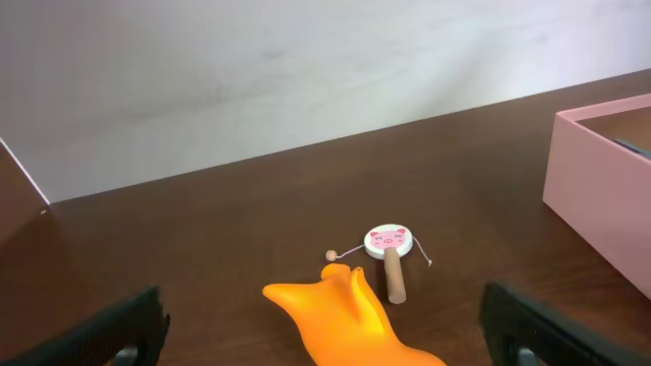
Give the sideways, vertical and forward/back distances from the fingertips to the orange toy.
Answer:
right: 0.5 centimeters, down: 10.4 centimeters, forward: 9.6 centimeters
